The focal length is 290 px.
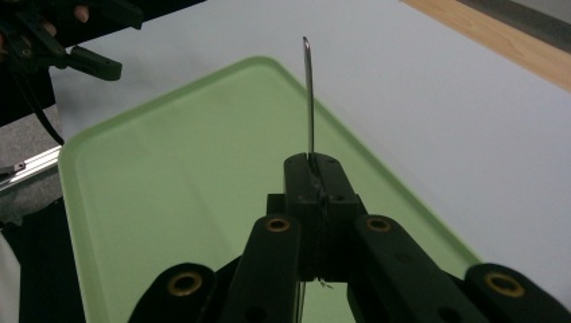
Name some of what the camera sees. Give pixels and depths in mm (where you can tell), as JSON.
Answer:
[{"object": "thin handle", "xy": [309, 94]}, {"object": "tray", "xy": [169, 167], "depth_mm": 301}]

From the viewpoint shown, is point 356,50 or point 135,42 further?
point 135,42

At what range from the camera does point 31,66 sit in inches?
9.75

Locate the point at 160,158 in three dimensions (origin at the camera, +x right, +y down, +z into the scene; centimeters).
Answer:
(-13.1, -0.3, 30.8)

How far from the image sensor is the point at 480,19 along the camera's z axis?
17.22 inches

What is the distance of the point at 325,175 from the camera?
0.093m

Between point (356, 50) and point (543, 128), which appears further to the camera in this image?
point (356, 50)

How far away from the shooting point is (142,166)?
30.5 centimetres

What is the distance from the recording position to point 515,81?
0.332m

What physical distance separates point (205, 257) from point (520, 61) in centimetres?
45.2

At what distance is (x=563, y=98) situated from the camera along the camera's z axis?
1.024 ft

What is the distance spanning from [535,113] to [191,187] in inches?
14.23

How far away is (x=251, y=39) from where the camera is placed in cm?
41.6

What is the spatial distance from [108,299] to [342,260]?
0.769ft

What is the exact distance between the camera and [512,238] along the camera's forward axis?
0.776 feet

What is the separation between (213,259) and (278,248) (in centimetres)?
20.2

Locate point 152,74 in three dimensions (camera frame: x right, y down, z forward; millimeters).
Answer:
(-177, -116, 391)

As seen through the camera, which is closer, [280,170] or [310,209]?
[310,209]
